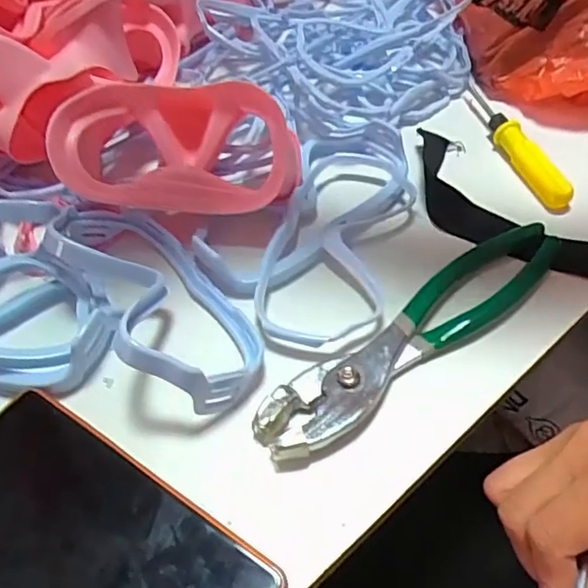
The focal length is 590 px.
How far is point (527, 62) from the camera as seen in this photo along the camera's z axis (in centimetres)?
41.9

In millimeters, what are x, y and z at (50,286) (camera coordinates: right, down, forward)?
(-140, -4, 340)

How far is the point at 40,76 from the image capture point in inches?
13.77

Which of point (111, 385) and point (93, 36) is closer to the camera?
point (111, 385)

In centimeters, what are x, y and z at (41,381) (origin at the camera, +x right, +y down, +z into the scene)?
(-12.8, 4.4, 29.9)

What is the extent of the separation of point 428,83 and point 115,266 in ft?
0.871

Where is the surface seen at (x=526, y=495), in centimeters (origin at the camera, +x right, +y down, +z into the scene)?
(9.9, 8.6, 25.1)

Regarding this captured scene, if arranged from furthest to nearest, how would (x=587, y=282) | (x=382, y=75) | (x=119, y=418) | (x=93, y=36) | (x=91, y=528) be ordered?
(x=382, y=75), (x=93, y=36), (x=587, y=282), (x=119, y=418), (x=91, y=528)

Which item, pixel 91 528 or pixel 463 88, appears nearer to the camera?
pixel 91 528

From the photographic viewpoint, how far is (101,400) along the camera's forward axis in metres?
0.303

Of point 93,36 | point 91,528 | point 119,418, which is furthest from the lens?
point 93,36

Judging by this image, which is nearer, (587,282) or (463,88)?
(587,282)

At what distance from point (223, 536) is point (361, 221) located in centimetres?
19.3

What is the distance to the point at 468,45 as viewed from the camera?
460 millimetres

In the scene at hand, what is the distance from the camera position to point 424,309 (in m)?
0.316

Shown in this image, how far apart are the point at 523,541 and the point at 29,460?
0.732 ft

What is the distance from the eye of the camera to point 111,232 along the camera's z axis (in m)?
0.372

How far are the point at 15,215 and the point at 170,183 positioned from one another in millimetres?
90

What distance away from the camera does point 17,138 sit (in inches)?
14.15

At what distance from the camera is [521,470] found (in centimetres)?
26.1

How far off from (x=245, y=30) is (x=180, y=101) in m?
0.156

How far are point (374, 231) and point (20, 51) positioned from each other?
0.234m

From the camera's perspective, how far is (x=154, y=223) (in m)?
0.365
